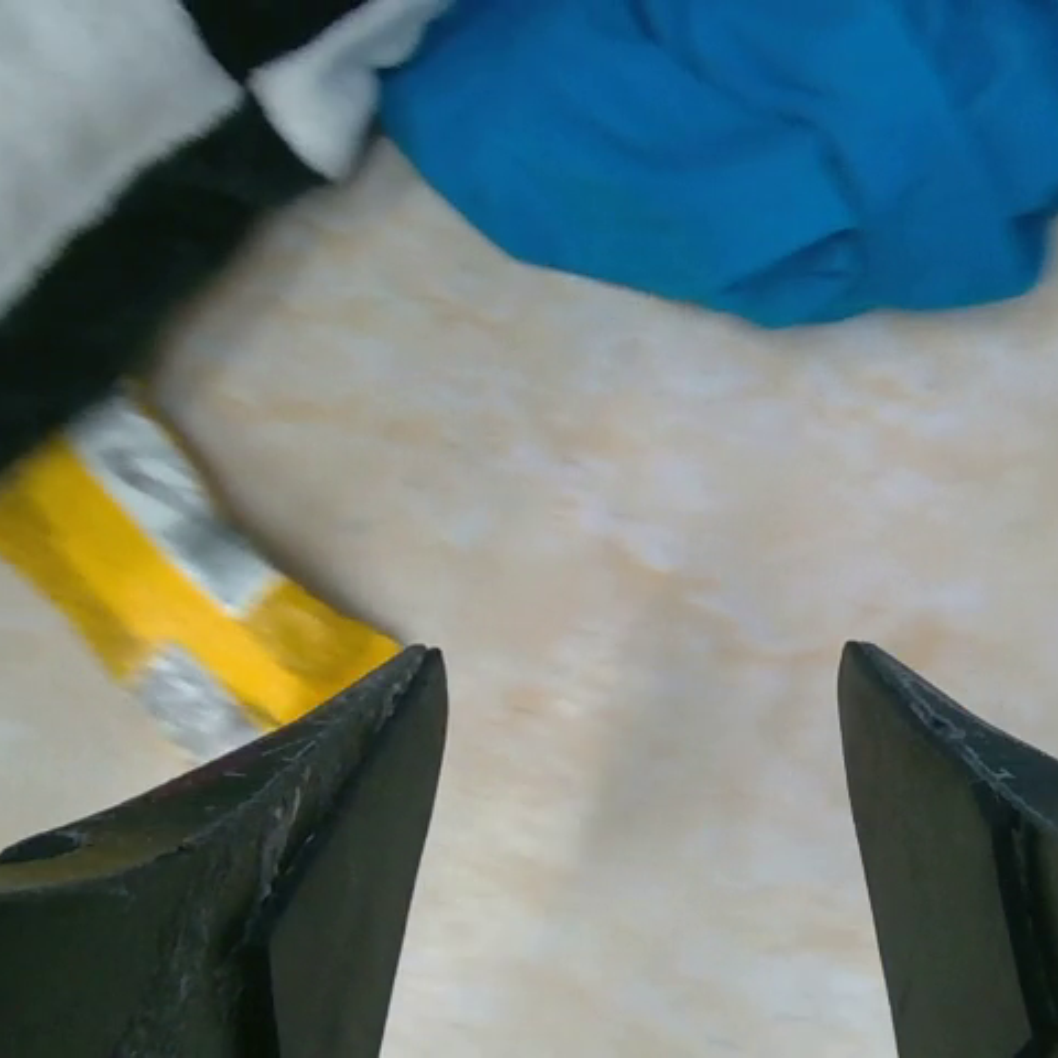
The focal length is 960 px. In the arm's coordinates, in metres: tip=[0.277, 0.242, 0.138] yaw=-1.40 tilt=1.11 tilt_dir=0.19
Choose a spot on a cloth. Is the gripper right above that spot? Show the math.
Cloth: pixel (774, 159)
Going straight down, the gripper lands at: (668, 711)
Gap right in the picture: about 0.029 m
Gap up in the picture: about 0.133 m
Picture right, in the arm's axes = (cos(yaw), sin(yaw)) = (cos(-1.40), sin(-1.40)) = (0.170, -0.985)
Picture up, in the arm's axes = (-sin(yaw), cos(yaw)) = (0.985, 0.170)
Move = gap right * picture right + gap up * picture up = 0.029 * (0.170, -0.985) + 0.133 * (0.985, 0.170) = (0.136, -0.006) m
Target = tip + move = (0.277, 0.242) + (0.136, -0.006) = (0.413, 0.236) m
Length of the move = sqrt(0.136^2 + (-0.006)^2) = 0.136 m
Lined up (within 0.02 m)? 0.136 >= 0.02, so no
